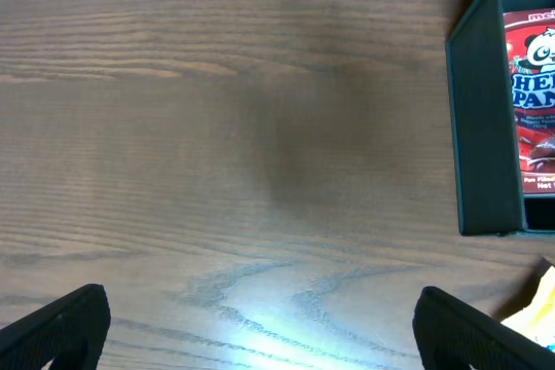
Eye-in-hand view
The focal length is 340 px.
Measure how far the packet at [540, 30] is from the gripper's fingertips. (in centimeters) About 29.3 centimeters from the packet at [540, 30].
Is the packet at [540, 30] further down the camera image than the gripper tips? No.
